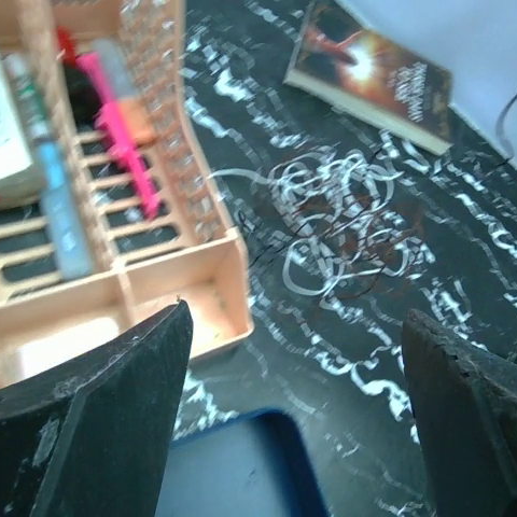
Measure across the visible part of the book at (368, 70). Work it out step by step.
Actual size ≈ 20.6 cm
Opposite edges: (300, 37), (448, 109)
Apparent size = sqrt((448 - 300)^2 + (109 - 37)^2) = 165 px
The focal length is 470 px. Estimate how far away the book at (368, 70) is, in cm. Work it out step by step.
Distance = focal length * actual size / apparent size = 470 * 20.6 / 165 = 58.7 cm
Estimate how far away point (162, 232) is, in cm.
40.3
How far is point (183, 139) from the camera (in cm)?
36.0
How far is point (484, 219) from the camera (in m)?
0.560
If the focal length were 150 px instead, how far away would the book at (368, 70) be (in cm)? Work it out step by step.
Distance = focal length * actual size / apparent size = 150 * 20.6 / 165 = 18.7 cm
